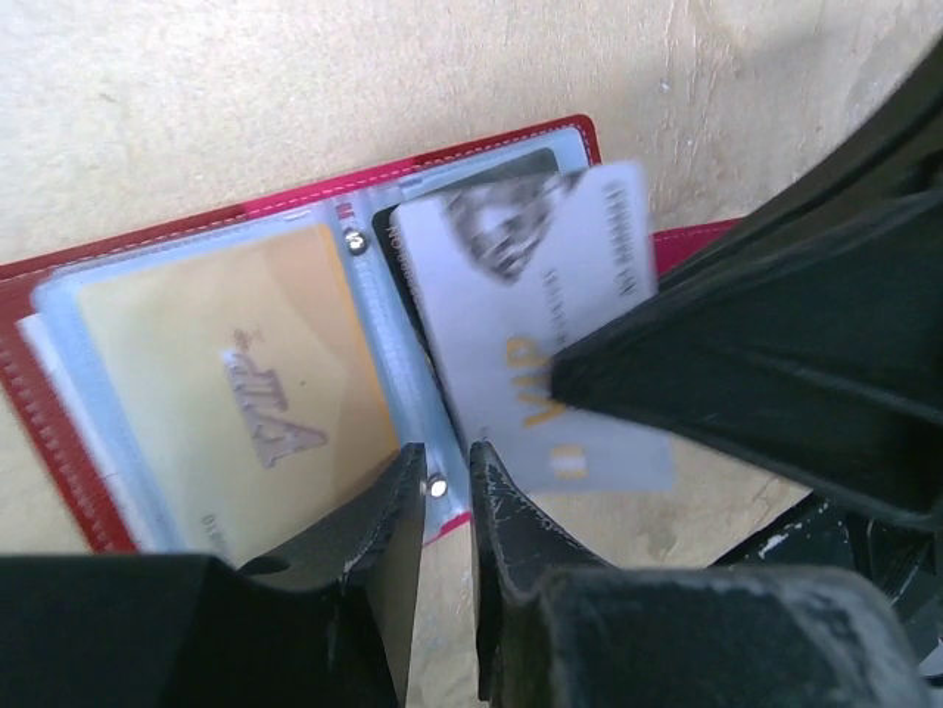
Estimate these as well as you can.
- If a plan requires the wallet located at (214,372) to be left of the gripper in the camera view, is that requirement met?
- yes
- In the unaltered camera image, is the wallet located at (214,372) to the right or left of the gripper?
- left
